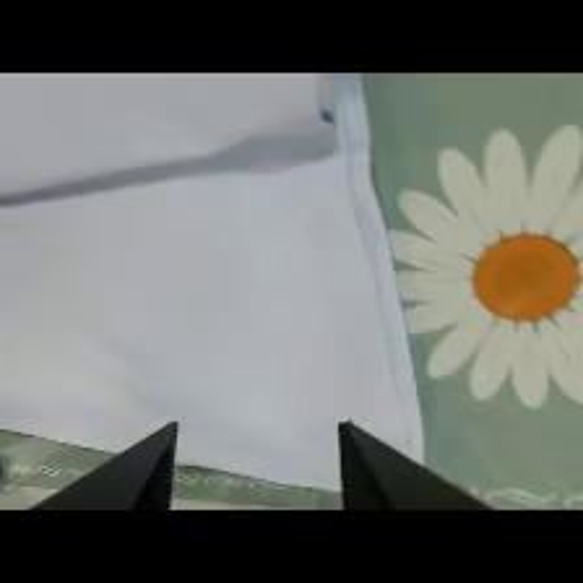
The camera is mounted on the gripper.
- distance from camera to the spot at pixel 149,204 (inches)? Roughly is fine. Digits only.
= 12
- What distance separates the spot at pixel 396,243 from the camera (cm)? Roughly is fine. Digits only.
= 26
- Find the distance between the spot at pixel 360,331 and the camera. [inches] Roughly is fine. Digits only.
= 11
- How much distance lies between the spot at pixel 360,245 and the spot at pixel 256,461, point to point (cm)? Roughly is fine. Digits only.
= 16
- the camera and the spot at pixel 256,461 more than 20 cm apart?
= Yes.
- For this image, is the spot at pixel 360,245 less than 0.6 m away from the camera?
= Yes.
